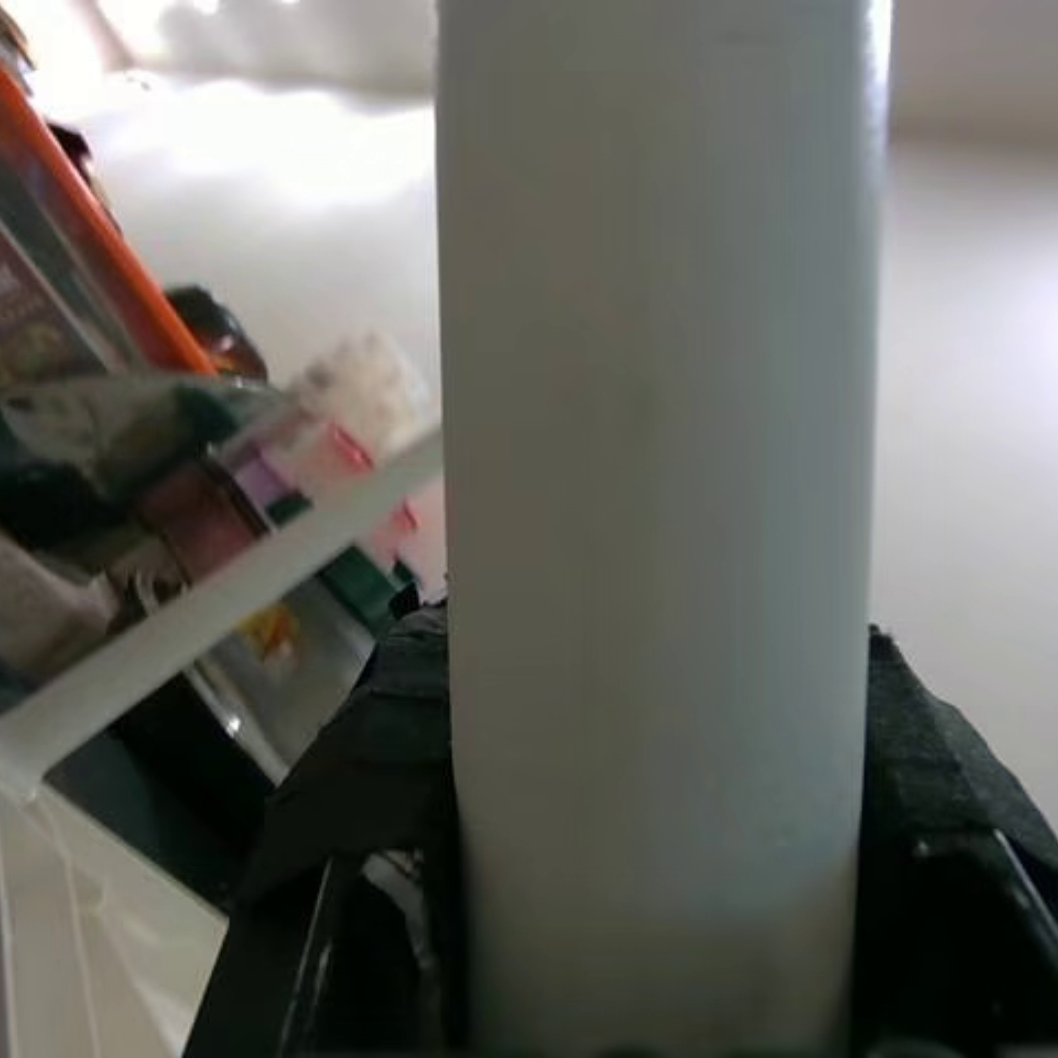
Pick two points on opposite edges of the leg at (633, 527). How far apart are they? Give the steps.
Physical size: about 2.9 cm
Edges: (450, 527), (869, 527)
Size in the image = 869 - 450 = 419 px
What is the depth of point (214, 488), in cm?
113.8
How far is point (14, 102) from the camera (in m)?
0.83
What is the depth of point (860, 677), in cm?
6.2
